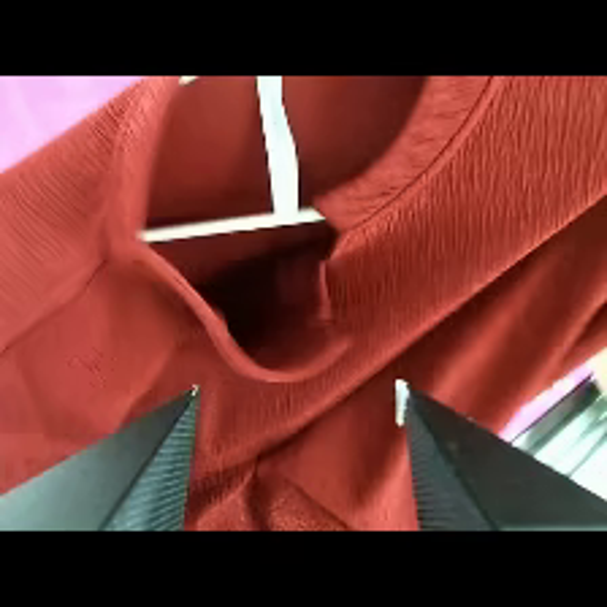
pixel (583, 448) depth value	698 mm.
